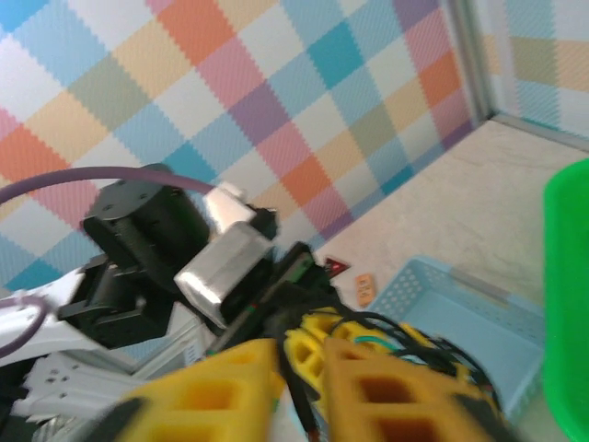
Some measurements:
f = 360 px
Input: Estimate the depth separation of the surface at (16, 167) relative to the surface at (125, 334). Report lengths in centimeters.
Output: about 28.9 centimetres
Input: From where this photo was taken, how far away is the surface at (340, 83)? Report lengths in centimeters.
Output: about 68.0 centimetres
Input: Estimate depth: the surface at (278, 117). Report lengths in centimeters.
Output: about 67.4 centimetres
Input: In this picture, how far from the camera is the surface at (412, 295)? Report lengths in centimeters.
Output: about 56.7 centimetres
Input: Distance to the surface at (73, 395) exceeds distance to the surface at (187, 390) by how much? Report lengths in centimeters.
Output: about 35.8 centimetres
